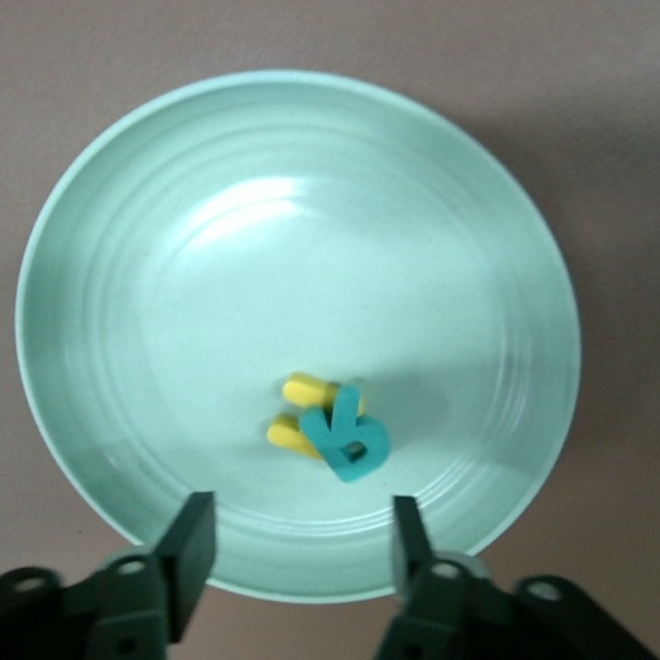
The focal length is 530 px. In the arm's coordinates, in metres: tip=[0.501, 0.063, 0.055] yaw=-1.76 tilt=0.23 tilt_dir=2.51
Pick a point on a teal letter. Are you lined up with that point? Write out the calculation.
Teal letter: at (347, 437)
Going straight down, the gripper lands at: (320, 461)
Error right in the picture ≈ 0.010 m
Error up in the picture ≈ 0.009 m
Picture right, in the arm's axes = (cos(yaw), sin(yaw)) = (cos(-1.76), sin(-1.76)) = (-0.188, -0.982)
Picture up, in the arm's axes = (-sin(yaw), cos(yaw)) = (0.982, -0.188)
Move = error right × picture right + error up × picture up = 0.010 × (-0.188, -0.982) + 0.009 × (0.982, -0.188) = (0.007, -0.012) m
Target = tip + move = (0.501, 0.063) + (0.007, -0.012) = (0.508, 0.051) m
Length of the move = √(0.007² + (-0.012)²) = 0.014 m
Lined up (within 0.02 m)? 0.014 < 0.02, so yes
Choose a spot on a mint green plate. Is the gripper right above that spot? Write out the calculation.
Mint green plate: at (98, 178)
Going straight down, the gripper lands at: (320, 461)
Error right in the picture ≈ -0.071 m
Error up in the picture ≈ 0.108 m
Picture right, in the arm's axes = (cos(yaw), sin(yaw)) = (cos(-1.76), sin(-1.76)) = (-0.188, -0.982)
Picture up, in the arm's axes = (-sin(yaw), cos(yaw)) = (0.982, -0.188)
Move = error right × picture right + error up × picture up = -0.071 × (-0.188, -0.982) + 0.108 × (0.982, -0.188) = (0.119, 0.049) m
Target = tip + move = (0.501, 0.063) + (0.119, 0.049) = (0.620, 0.112) m
Length of the move = √(0.119² + 0.049²) = 0.129 m
Lined up (within 0.02 m)? 0.129 ≥ 0.02, so no
